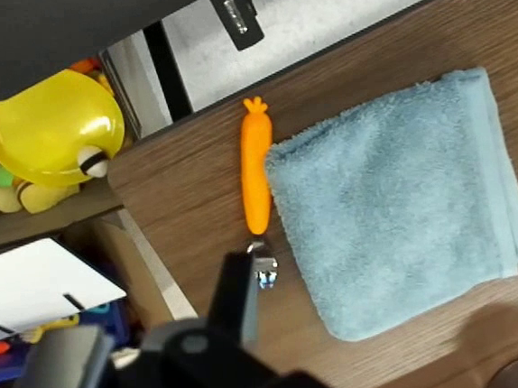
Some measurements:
### Which half of the photo could be discarded by mistake without losing the folded blue-grey cloth at 395,207, right or left?
left

### To reach the folded blue-grey cloth at 395,207 from the image centre, should the gripper move towards or away from the image's left edge?
away from

